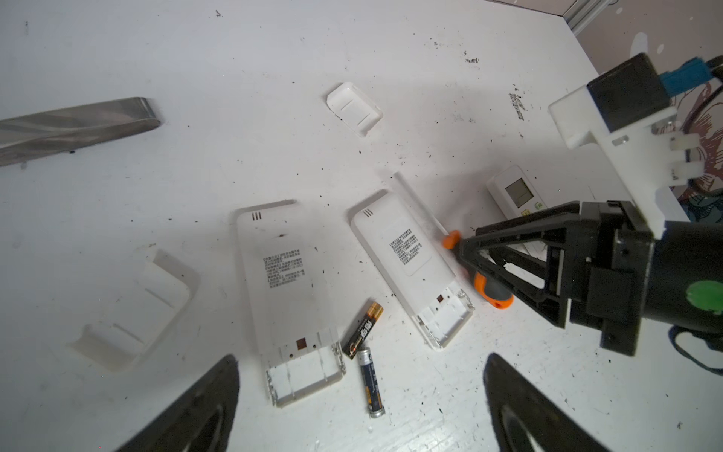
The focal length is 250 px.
Depth-wise, along the approach, the battery at column 365, row 355 lies in front of the fingers by 7 cm.
